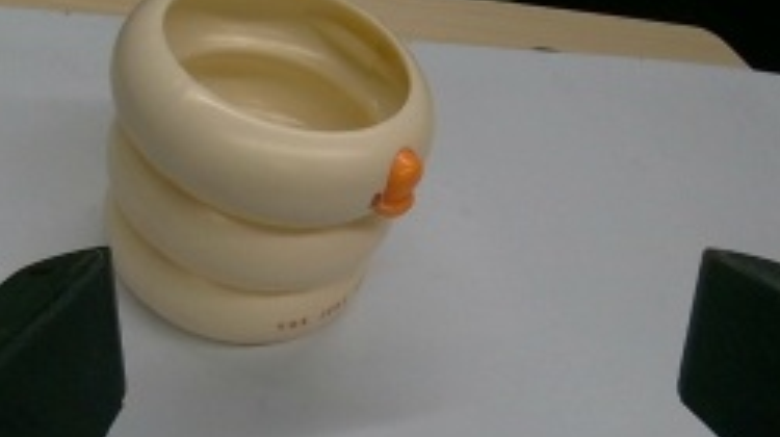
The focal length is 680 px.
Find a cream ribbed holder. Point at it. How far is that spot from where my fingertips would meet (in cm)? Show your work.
Where the fingertips would meet: pixel (419, 287), depth ≈ 11.2 cm
Cream ribbed holder: pixel (266, 154), depth ≈ 18.4 cm
Ahead = object depth - fingertip depth = 18.4 - 11.2 = 7.2 cm
Right of the fingertips ≈ -3.5 cm
Down from the fingertips ≈ -3.5 cm
Total distance = √(ahead² + right² + down²) = √(7.2² + (-3.5)² + (-3.5)²) = 8.7 cm
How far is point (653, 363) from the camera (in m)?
0.317
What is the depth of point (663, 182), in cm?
41.6
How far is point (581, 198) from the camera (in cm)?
37.9
